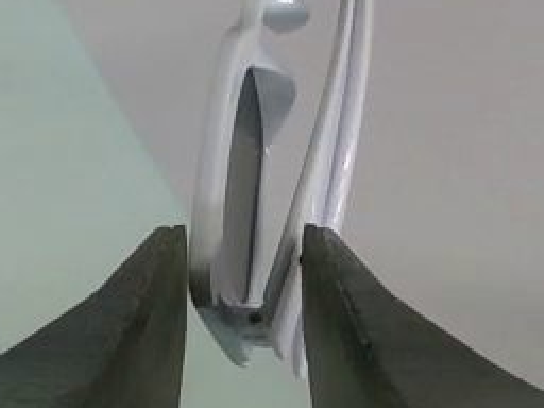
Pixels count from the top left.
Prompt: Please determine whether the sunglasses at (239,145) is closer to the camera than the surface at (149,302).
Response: no

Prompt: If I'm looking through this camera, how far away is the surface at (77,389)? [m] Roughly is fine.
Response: ~0.08 m

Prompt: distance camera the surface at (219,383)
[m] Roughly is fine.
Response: ~0.70 m

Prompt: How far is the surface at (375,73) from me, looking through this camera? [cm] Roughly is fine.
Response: ~73 cm

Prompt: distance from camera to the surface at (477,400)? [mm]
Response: ~75 mm

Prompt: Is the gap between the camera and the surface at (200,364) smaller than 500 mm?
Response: no

